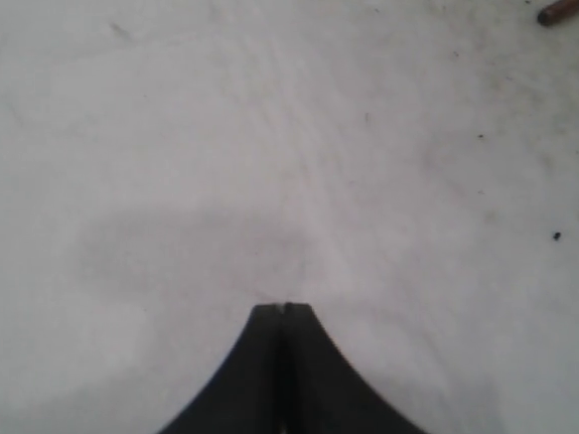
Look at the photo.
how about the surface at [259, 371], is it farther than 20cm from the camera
no
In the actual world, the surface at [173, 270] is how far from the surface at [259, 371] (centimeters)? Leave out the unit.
10.0
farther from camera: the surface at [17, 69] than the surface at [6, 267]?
yes
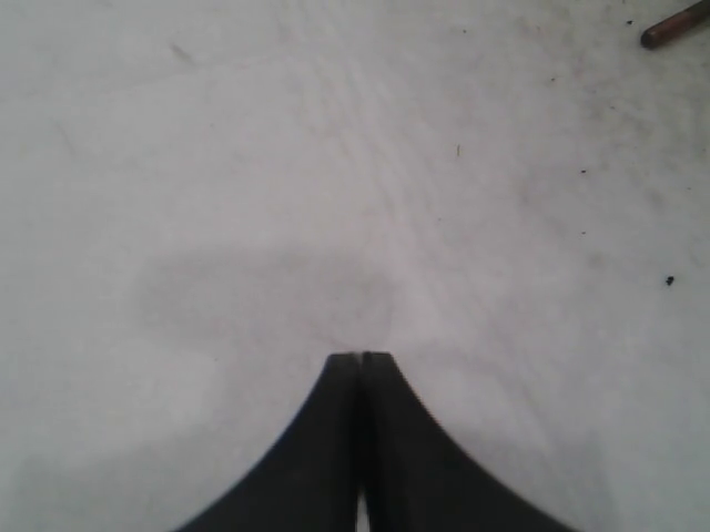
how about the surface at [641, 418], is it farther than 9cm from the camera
yes
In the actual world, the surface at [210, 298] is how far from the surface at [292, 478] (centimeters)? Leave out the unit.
11.8
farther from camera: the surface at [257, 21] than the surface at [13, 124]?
yes
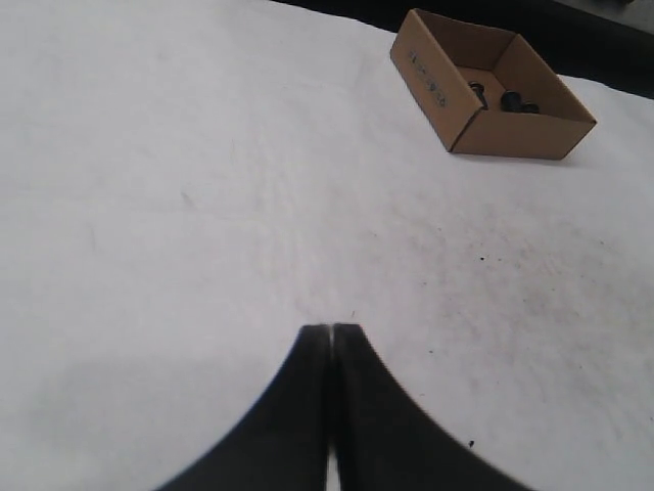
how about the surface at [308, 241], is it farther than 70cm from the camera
no
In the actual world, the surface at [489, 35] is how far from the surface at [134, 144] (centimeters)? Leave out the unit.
41.9
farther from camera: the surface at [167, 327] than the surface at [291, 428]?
yes
